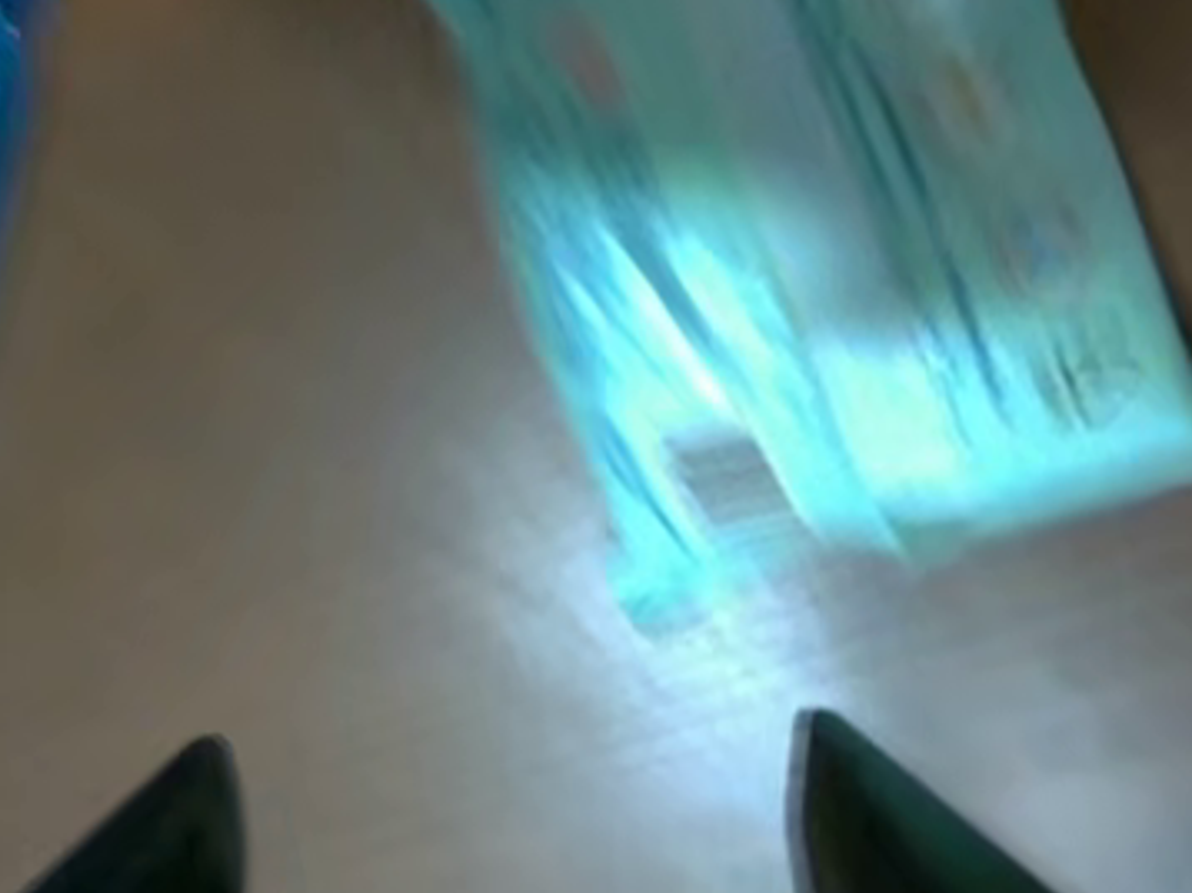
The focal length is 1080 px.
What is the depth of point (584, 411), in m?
0.166
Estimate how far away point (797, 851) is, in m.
0.186
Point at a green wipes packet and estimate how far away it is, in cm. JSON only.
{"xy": [844, 294], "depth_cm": 15.1}
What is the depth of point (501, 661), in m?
0.186
